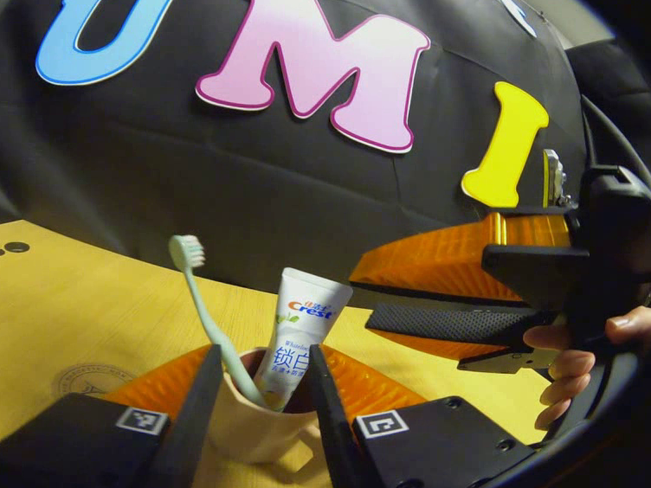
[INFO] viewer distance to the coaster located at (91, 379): 15 centimetres.
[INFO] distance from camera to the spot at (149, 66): 28 centimetres.
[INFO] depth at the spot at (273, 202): 43 centimetres.
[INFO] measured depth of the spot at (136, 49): 26 centimetres.
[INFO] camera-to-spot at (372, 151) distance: 42 centimetres.
